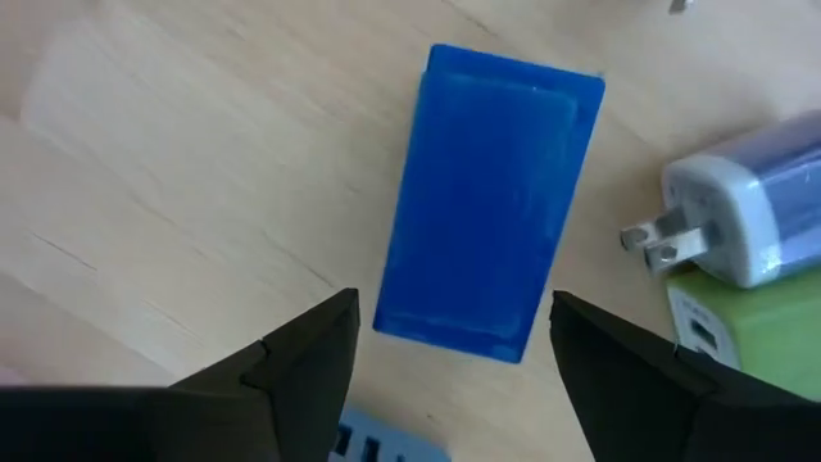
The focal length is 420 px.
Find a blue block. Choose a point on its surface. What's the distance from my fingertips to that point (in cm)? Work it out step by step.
Where the fingertips would meet: pixel (452, 307), depth ~ 11.0 cm
Blue block: pixel (494, 199), depth ~ 8.4 cm
Forward = object depth - fingertip depth = 8.4 - 11.0 = -2.6 cm
Right of the fingertips ~ 0.6 cm
Down from the fingertips ~ -2.6 cm
Distance = sqrt(forward**2 + right**2 + down**2) = sqrt((-2.6)**2 + 0.6**2 + (-2.6)**2) = 3.7 cm
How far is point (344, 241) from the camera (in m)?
0.12
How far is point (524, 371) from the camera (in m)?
0.13
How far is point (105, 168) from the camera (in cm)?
12.0
